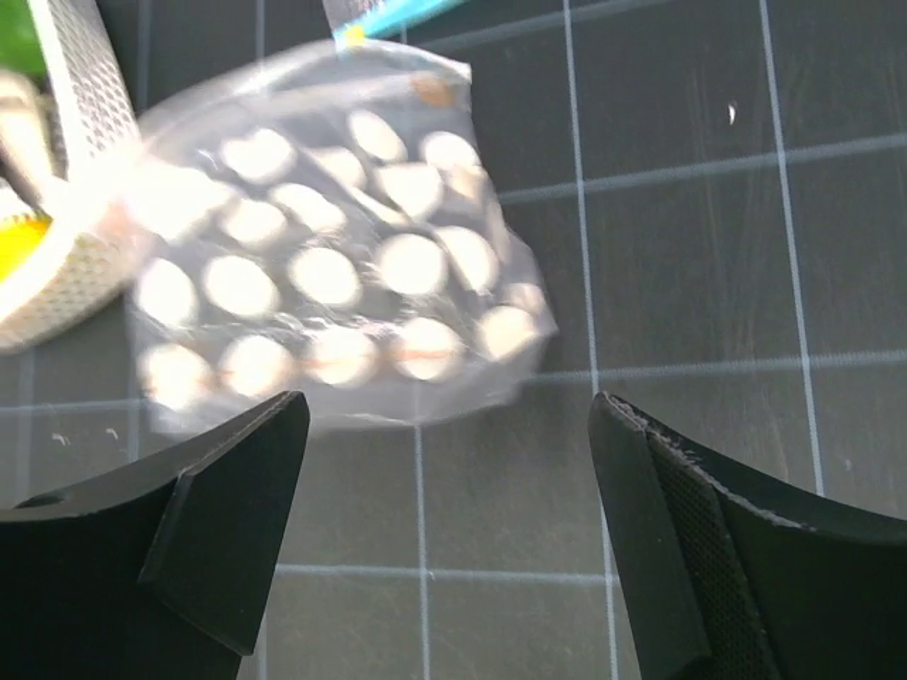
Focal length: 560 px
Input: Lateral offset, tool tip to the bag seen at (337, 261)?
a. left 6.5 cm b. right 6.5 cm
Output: a
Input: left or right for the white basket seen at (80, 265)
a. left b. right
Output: a
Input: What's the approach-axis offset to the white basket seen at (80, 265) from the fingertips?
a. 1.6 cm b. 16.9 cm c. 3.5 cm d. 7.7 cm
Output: b
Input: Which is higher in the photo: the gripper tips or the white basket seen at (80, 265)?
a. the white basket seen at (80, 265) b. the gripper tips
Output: a
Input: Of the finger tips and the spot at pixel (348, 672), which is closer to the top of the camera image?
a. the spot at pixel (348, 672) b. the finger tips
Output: b
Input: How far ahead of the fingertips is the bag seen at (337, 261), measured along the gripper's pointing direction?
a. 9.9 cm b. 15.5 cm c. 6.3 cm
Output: b
